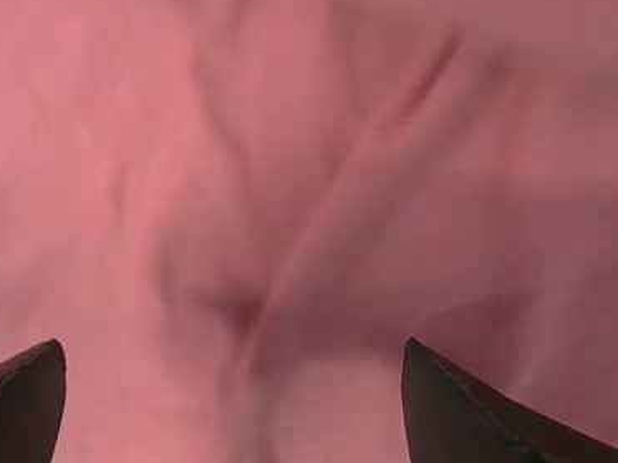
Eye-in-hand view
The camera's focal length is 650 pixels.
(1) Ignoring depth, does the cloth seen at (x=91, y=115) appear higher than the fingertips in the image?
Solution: Yes
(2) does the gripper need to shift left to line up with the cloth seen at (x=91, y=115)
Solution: Yes
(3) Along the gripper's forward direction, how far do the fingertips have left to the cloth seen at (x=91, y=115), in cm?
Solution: 5.1 centimetres
